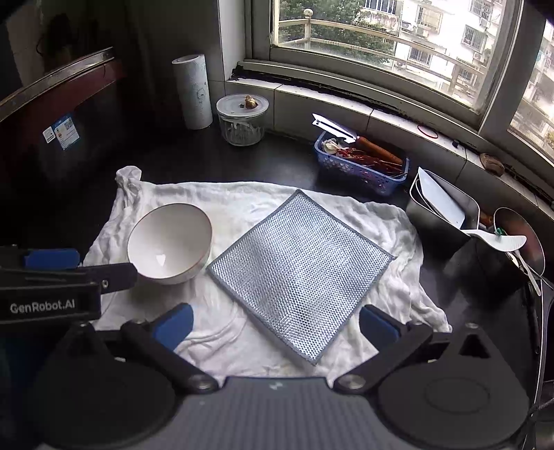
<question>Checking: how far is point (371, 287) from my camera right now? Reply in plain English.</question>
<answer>That's 13.0 inches.</answer>
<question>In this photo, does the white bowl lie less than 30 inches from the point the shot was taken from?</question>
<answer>yes</answer>
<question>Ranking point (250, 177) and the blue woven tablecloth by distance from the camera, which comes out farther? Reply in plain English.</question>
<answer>I can't tell, because I don't see any blue woven tablecloth.</answer>
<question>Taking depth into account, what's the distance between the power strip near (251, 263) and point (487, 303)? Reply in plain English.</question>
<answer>I can't spot any power strip.</answer>
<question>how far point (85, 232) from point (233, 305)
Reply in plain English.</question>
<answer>It comes to 12.6 inches.</answer>
